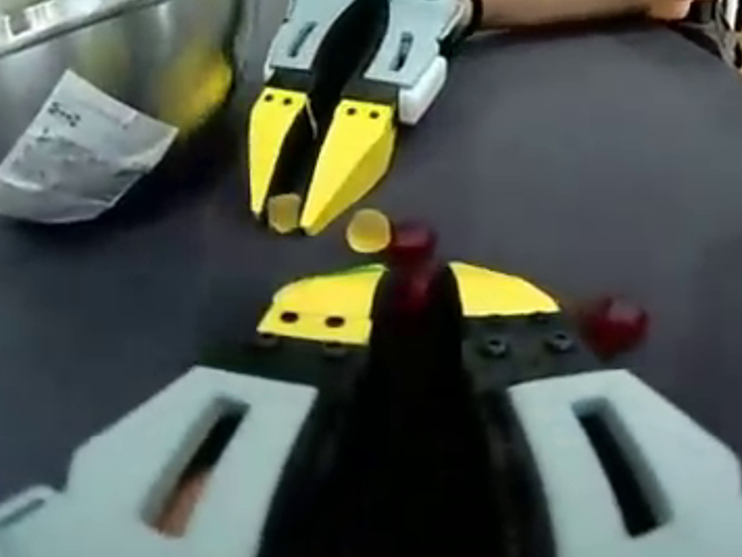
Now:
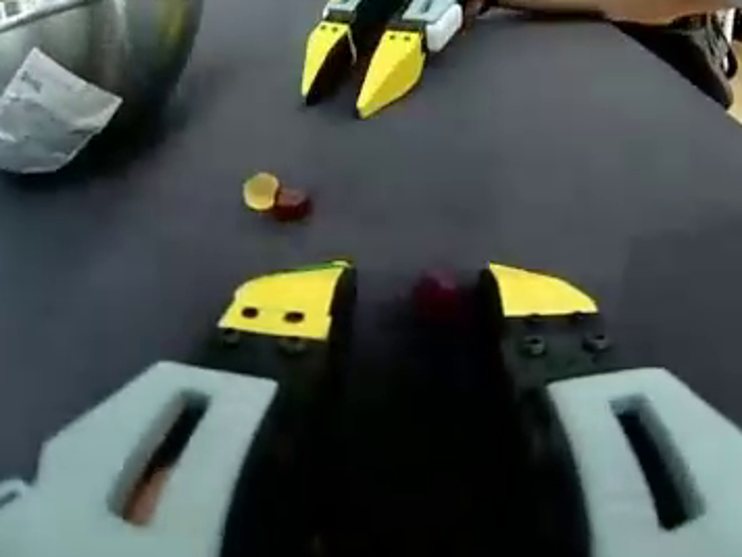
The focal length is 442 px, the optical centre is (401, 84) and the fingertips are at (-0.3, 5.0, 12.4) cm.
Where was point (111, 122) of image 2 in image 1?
[163, 158]
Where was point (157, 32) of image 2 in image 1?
[215, 44]
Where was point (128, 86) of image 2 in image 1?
[182, 114]
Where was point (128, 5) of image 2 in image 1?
[176, 14]
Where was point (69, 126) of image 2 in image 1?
[114, 166]
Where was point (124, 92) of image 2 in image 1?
[178, 122]
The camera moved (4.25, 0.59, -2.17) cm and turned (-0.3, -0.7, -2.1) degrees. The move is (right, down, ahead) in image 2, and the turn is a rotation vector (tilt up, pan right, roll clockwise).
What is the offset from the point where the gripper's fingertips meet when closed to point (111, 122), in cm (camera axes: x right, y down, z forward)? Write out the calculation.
Same point in image 1: (163, 158)
Lens distortion: too large to triangulate
Depth by eye ≈ 16.8 cm
Right of the camera ≈ -13.2 cm
Down from the camera ≈ 1.7 cm
Offset = (right, down, depth) − fingertips = (-13.2, 1.7, 16.8) − (-0.3, 5.0, 12.4) = (-12.9, -3.3, 4.4) cm
Between the fingers? no
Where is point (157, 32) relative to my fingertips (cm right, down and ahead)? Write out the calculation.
Same point in image 1: (215, 44)
Lens distortion: too large to triangulate
Depth by eye ≈ 17.3 cm
Right of the camera ≈ -10.8 cm
Down from the camera ≈ -2.3 cm
Offset = (right, down, depth) − fingertips = (-10.8, -2.3, 17.3) − (-0.3, 5.0, 12.4) = (-10.5, -7.3, 4.9) cm
Between the fingers? no
